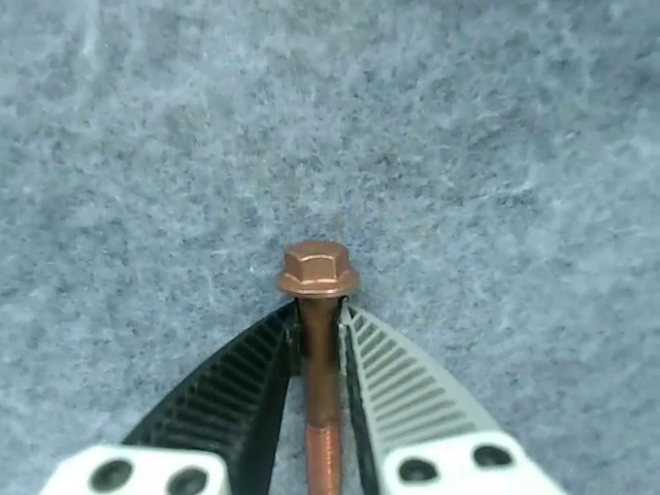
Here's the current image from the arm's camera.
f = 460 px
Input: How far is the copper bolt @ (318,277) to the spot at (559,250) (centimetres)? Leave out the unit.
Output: 6.4
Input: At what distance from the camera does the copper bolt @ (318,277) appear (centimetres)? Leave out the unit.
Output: 10.9
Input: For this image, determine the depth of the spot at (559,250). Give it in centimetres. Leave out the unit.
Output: 12.1
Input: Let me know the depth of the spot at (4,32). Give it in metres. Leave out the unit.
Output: 0.115
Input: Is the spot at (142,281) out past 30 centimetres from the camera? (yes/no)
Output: no
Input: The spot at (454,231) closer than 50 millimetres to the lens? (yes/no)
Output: no
